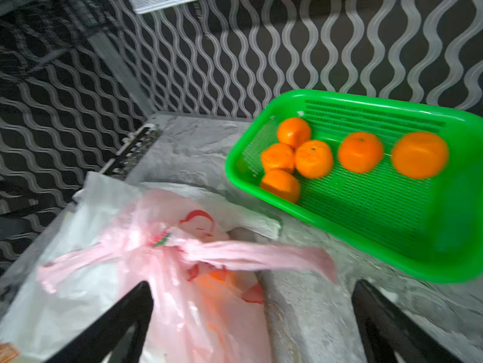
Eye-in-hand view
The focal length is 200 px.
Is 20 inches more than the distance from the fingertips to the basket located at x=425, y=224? yep
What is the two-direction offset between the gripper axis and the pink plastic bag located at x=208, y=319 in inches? 2.0 inches to the left / 5.2 inches down
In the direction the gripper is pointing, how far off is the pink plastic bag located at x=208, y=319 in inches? 2.6 inches
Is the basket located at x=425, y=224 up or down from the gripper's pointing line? down
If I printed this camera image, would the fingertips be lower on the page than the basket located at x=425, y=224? yep
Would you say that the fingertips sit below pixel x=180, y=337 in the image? nope
